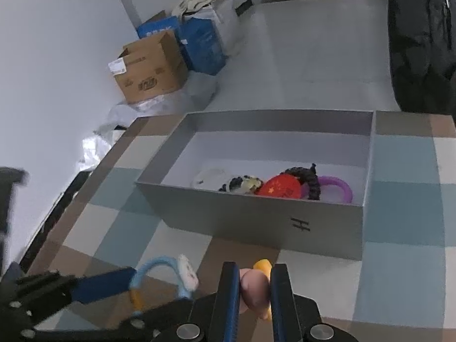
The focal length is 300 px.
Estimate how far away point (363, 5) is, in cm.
173.8
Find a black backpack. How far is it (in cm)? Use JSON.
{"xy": [439, 34], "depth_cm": 31.7}
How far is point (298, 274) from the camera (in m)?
0.213
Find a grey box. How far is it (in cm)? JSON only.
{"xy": [240, 142], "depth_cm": 29.3}
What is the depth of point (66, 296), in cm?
17.0
